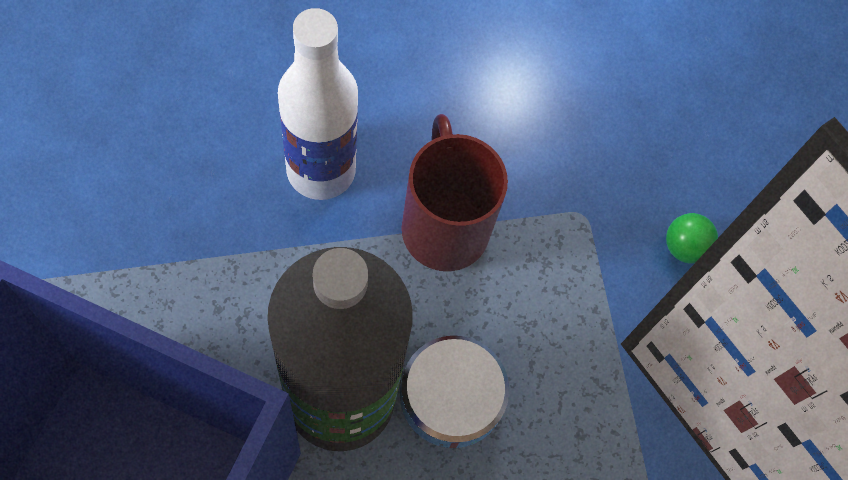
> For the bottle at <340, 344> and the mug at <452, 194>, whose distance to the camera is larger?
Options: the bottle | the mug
the mug
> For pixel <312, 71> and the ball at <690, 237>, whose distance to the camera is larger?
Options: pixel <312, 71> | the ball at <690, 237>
the ball at <690, 237>
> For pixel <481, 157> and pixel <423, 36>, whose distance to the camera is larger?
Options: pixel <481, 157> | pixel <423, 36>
pixel <423, 36>
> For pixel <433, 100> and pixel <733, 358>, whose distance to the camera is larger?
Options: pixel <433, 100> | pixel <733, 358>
pixel <433, 100>
